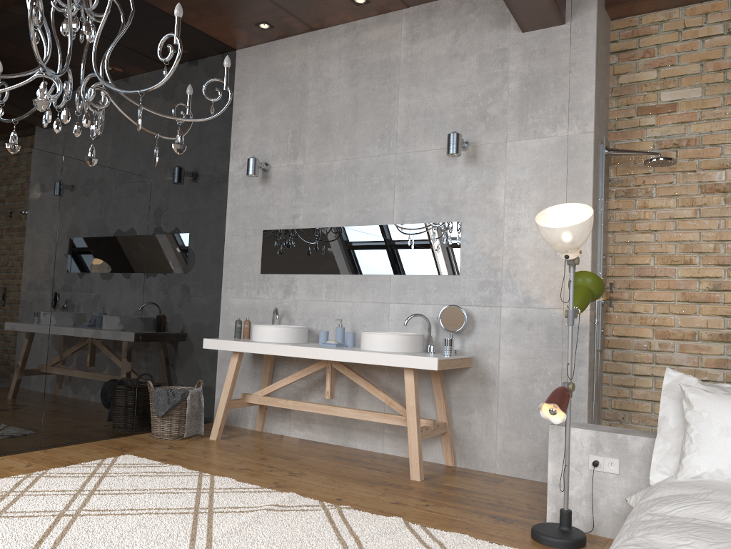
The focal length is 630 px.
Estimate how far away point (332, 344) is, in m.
4.590
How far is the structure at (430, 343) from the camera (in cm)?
441.8
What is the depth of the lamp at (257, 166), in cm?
538.7
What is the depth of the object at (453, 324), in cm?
432.1
